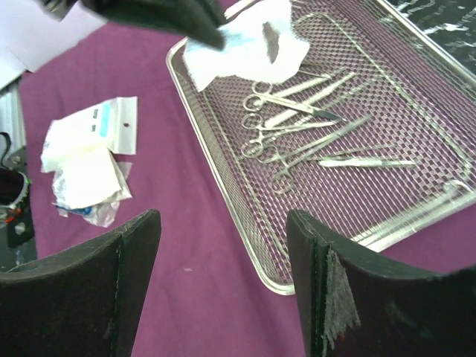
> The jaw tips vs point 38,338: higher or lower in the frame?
Higher.
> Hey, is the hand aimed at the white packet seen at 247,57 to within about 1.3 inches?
No.
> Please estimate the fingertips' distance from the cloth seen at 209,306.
About 8.9 inches.
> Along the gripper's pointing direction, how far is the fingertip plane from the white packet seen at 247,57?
About 3.2 inches.
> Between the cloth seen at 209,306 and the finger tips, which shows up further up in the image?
The finger tips.
